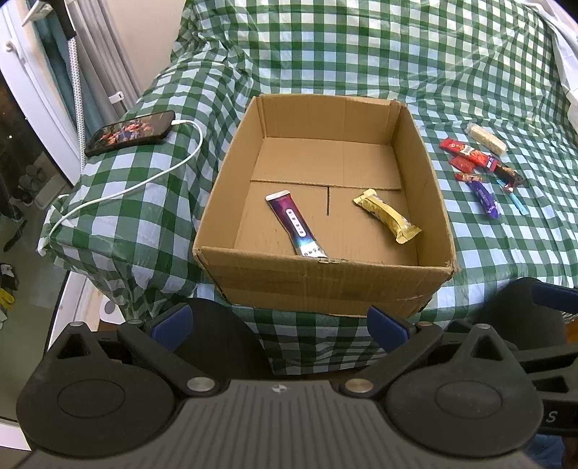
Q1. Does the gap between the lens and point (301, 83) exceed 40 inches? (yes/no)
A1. No

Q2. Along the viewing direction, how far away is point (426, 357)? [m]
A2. ~0.073 meters

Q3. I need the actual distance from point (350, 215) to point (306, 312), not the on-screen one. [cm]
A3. ~16.2 centimeters

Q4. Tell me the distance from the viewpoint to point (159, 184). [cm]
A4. ~33.2 centimeters

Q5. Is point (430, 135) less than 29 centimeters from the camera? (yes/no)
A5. No

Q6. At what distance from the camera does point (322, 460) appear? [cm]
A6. ~3.6 centimeters

